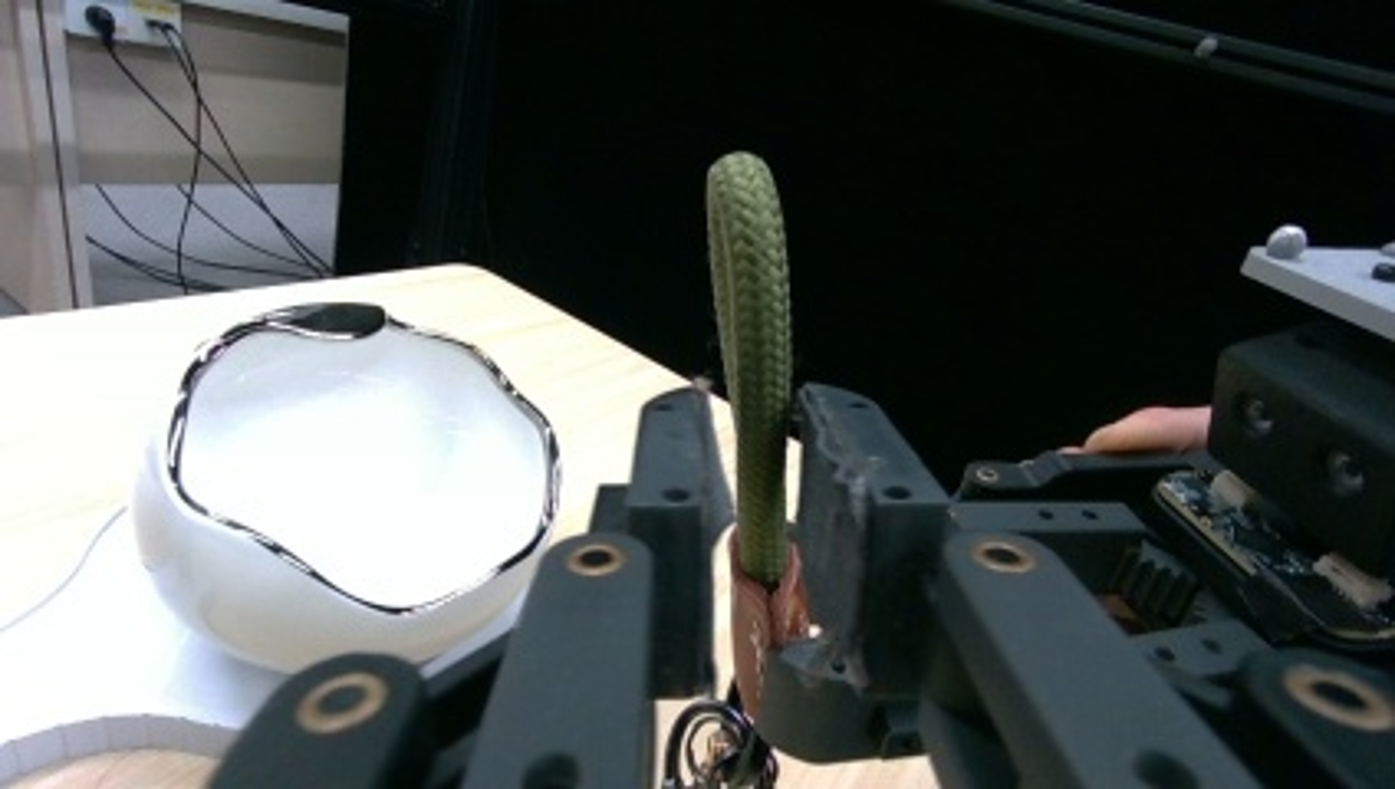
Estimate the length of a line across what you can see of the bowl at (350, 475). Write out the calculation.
Actual size ≈ 13.0 cm
Edge pixels: (274, 667), (416, 331)
Size in the image = √((416 - 274)² + (667 - 331)²) = 365 px
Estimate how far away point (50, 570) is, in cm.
26.8
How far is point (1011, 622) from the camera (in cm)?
6.0
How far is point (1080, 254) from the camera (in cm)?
82.6
